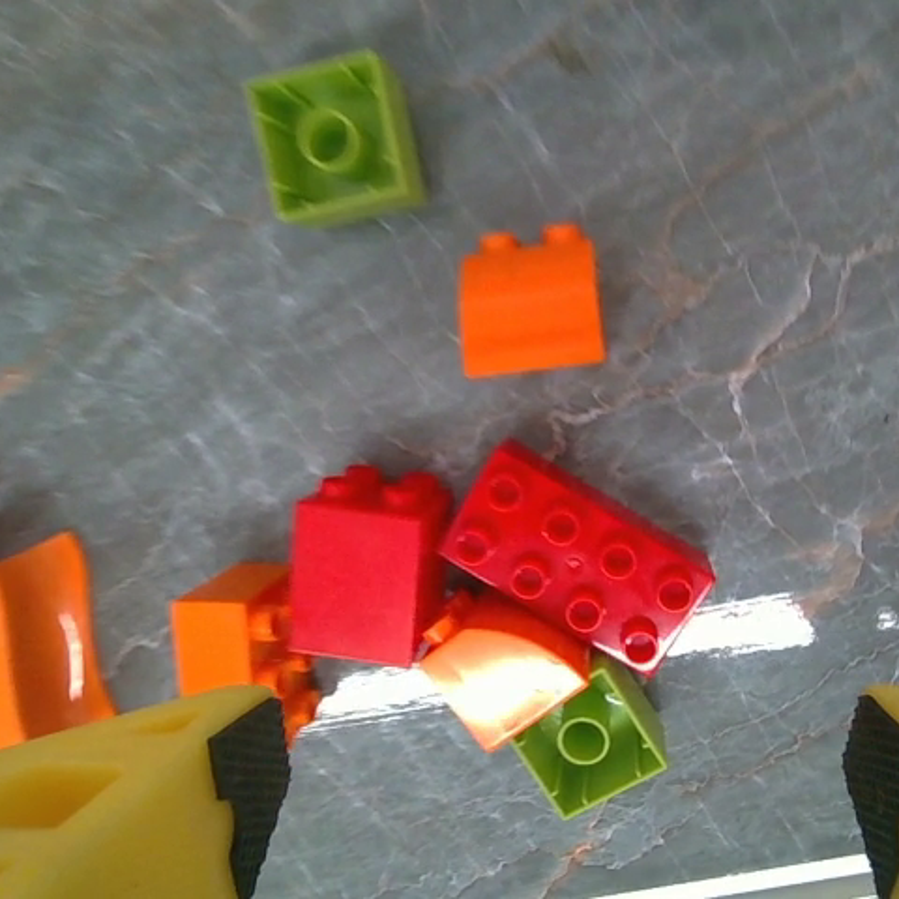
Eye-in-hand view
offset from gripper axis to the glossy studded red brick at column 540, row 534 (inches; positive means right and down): [-0.2, 1.0]
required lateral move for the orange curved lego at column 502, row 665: left
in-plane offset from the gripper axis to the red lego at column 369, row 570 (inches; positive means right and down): [-1.8, 1.2]
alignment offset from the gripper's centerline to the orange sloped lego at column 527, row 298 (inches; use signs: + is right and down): [-0.3, -1.2]
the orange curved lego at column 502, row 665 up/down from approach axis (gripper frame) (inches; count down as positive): 2.0
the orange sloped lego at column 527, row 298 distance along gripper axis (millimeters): 93
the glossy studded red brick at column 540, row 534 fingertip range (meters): 0.088
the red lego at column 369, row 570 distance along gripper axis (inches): 2.9
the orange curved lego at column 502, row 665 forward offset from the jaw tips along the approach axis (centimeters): 6.5
